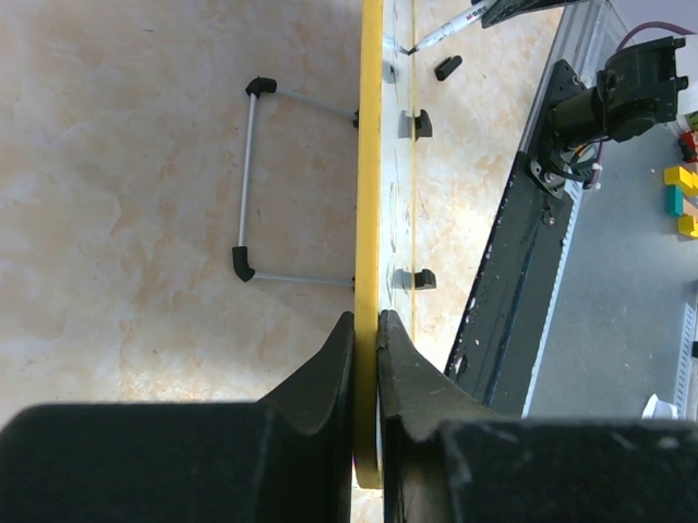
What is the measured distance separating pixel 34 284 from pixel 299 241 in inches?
6.91

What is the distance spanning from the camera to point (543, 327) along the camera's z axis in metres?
0.540

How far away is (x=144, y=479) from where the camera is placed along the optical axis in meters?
0.031

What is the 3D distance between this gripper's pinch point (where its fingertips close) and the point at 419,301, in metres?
0.298

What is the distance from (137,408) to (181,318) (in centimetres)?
30.1

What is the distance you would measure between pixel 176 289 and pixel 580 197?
0.534 m

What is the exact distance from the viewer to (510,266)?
520mm

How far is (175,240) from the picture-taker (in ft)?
1.057

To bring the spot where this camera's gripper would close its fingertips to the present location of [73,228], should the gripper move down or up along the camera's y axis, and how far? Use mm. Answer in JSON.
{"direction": "up", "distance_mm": 39}

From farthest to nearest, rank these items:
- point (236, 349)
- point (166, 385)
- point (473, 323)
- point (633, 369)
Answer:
1. point (633, 369)
2. point (473, 323)
3. point (236, 349)
4. point (166, 385)

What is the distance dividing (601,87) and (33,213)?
54.8cm

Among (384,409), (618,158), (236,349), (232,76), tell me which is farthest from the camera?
(618,158)

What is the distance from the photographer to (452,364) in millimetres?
454

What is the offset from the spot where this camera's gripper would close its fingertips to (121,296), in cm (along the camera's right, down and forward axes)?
(-14.9, 0.3, 15.1)

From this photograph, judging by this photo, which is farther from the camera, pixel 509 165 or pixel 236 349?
pixel 509 165

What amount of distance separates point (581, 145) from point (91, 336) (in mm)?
573

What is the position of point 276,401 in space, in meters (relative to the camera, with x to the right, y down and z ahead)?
(-0.012, 0.023, 0.079)

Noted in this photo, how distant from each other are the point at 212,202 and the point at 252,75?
109mm

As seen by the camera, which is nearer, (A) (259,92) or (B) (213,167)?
(B) (213,167)

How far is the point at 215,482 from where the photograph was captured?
0.102ft

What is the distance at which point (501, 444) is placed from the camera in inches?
1.26

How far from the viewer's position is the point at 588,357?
58.8cm

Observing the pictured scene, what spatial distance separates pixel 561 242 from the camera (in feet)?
1.901

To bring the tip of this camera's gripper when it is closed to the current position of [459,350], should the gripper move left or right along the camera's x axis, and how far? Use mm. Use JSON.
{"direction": "right", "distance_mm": 103}

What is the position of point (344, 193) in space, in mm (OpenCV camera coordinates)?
(-4, -58, 405)

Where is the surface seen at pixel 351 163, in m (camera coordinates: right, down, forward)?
(0.003, -0.085, 0.413)

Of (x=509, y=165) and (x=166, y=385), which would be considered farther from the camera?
(x=509, y=165)
